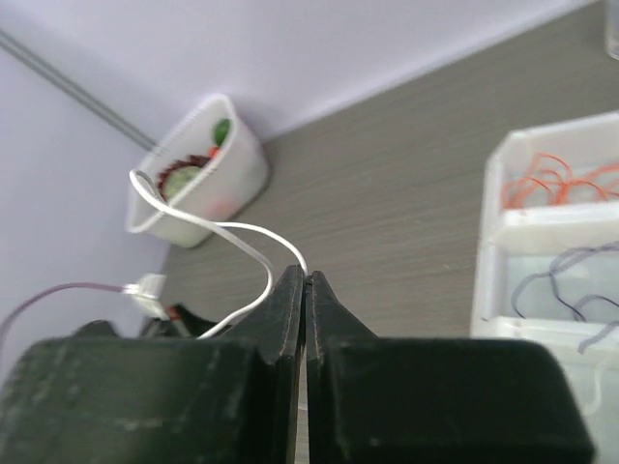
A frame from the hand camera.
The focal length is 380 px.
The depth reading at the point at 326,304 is 10 cm.
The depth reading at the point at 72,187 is 89 cm.
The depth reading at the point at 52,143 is 87 cm.
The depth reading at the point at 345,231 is 65 cm.
